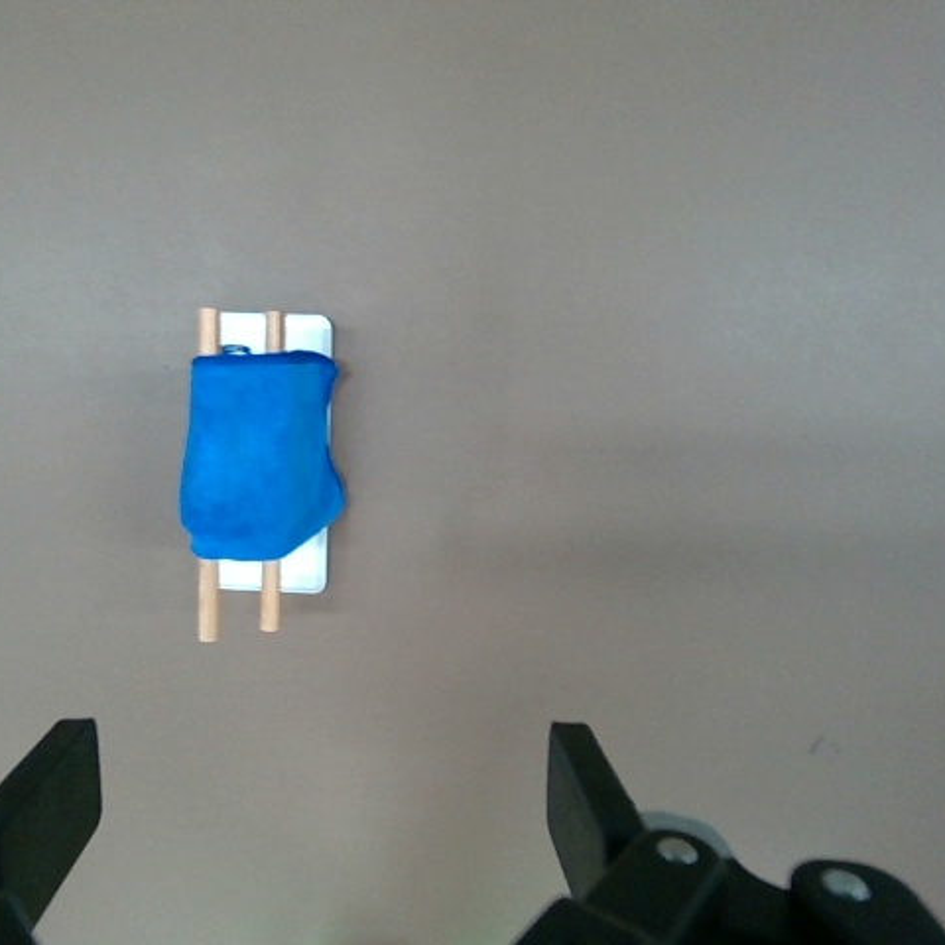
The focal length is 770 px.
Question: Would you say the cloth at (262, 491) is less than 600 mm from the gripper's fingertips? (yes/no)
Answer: yes

